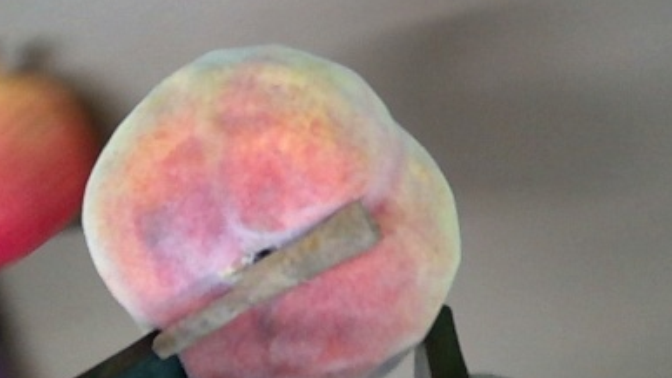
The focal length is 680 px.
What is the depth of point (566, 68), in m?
0.284
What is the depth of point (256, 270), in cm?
11.6
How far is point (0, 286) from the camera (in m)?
0.313
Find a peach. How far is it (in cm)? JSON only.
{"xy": [255, 141], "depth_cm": 11.7}
